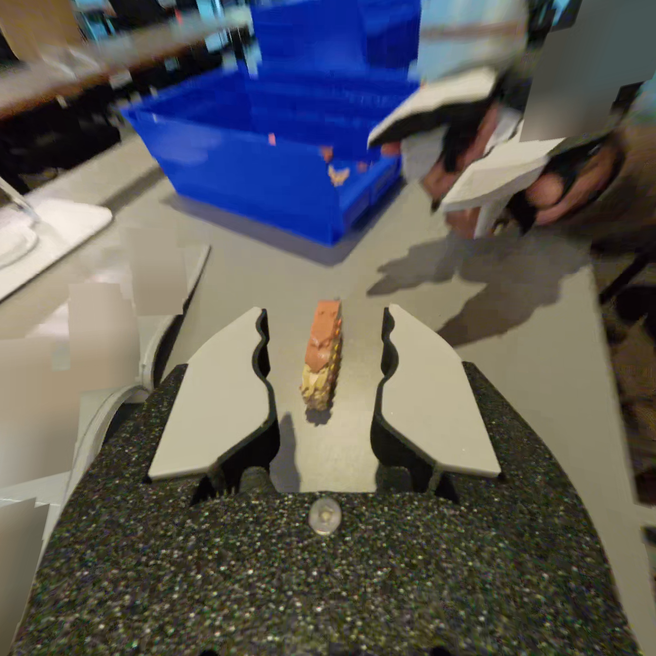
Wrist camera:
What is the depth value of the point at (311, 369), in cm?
Roughly 17.5 cm.

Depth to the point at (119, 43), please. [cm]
Roughly 176.1 cm.

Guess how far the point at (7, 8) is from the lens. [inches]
Roughly 43.7 in.

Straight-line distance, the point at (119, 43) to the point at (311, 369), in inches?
Roughly 109.1 in.

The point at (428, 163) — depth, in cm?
Roughly 22.0 cm.

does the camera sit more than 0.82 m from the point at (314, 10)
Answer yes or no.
No.

